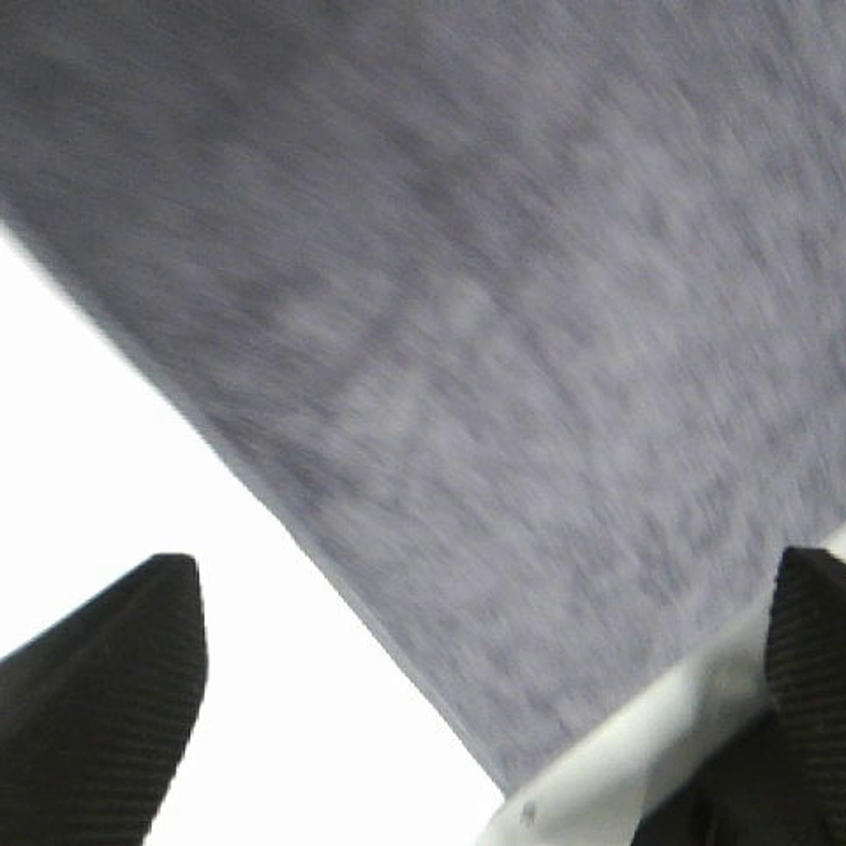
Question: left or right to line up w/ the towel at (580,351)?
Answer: Right

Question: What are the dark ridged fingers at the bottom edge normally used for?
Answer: They are normally used for gripping and holding objects.

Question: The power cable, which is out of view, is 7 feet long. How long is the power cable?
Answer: 7 feet

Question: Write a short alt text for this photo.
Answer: A blurry close-up from a gripper's camera shows a greyish-purple, fuzzy-looking surface beside a bright white area.

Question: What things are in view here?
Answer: There is a greyish-purple fabric-like surface, a bright white area, two dark ridged gripper fingers, and a pale glossy edge at the lower right.

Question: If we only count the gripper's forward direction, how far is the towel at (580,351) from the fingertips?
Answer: 16.5 centimetres

